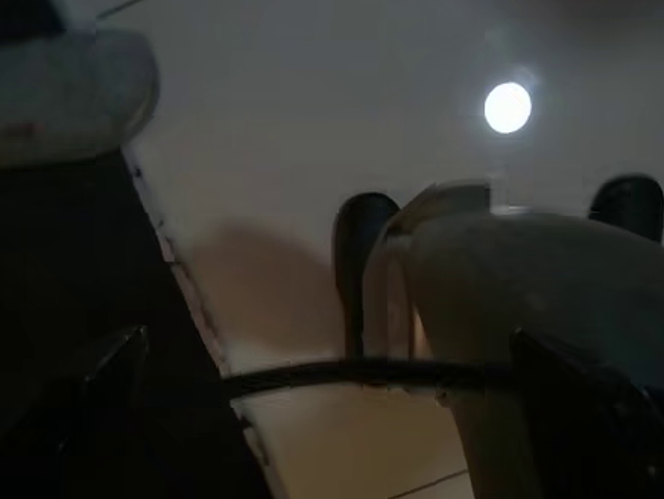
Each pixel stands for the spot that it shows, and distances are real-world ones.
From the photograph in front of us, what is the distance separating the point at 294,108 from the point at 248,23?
0.088 meters

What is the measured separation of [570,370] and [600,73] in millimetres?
576

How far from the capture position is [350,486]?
62.2 cm

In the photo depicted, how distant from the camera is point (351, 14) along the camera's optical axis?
57.7 centimetres

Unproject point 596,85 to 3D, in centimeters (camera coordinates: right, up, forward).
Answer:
(24.8, 15.4, 59.5)

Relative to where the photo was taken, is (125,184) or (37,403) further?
(125,184)

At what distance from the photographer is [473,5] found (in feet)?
1.906

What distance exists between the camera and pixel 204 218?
22.73 inches

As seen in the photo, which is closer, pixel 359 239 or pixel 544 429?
pixel 544 429

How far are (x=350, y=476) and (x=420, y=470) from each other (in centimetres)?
7.4

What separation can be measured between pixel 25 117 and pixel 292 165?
236mm

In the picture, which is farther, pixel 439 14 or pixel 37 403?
pixel 439 14

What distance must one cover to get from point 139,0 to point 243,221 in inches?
8.80

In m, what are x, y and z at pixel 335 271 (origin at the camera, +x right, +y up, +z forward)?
(0.002, -0.021, 0.588)

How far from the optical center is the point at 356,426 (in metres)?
0.616

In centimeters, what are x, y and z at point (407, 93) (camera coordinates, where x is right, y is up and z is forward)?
(7.0, 14.7, 58.6)

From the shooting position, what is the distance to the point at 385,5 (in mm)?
578

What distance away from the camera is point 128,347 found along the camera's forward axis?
10.7 centimetres

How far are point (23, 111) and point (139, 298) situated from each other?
0.631 feet

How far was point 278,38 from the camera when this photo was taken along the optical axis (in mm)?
574

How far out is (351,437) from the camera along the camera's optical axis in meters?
0.616
